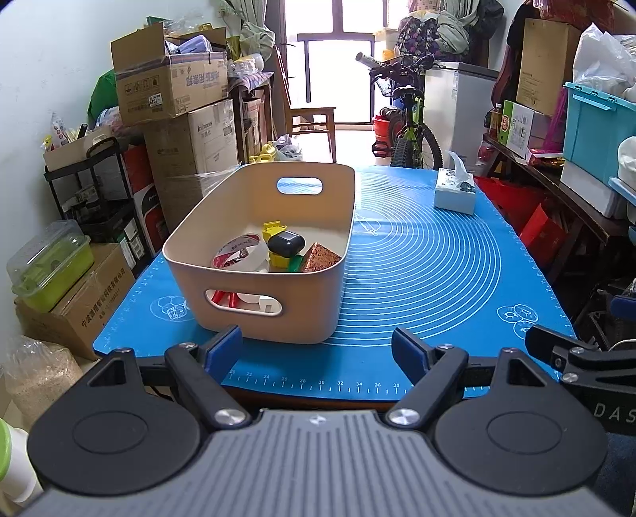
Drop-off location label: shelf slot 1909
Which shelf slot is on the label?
Slot 1909
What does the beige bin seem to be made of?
It seems to be made of plastic.
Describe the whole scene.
A table covered with a blue mat holds a beige bin of small items and a tissue box. Cardboard boxes are stacked on the left, and a crowded wooden table stands on the right. A bicycle and a wooden chair are in the background near a bright glass door.
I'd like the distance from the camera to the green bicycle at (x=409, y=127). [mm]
1122
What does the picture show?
A beige bin holding several small items sits on a blue mat in a cluttered room, with black gripper parts in the foreground.
